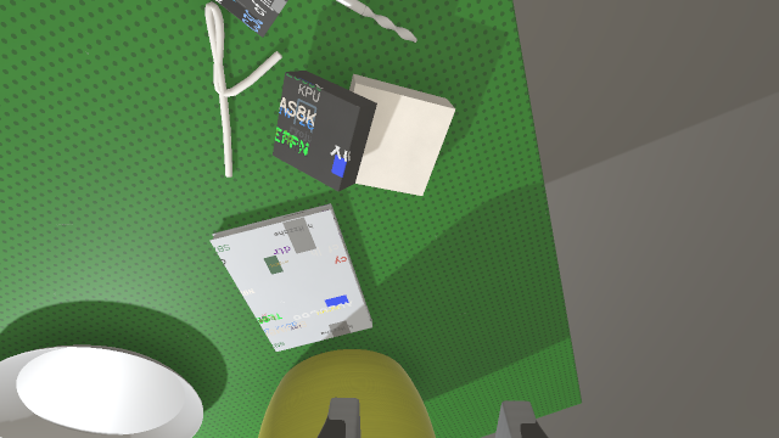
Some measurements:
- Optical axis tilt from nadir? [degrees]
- ~35°
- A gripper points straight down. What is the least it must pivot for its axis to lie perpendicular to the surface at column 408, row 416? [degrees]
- ~87°
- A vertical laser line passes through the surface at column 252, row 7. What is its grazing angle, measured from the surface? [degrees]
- ~28°
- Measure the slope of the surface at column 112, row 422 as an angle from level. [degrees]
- ~0°
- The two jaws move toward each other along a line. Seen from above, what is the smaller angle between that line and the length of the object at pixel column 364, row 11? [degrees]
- ~28°
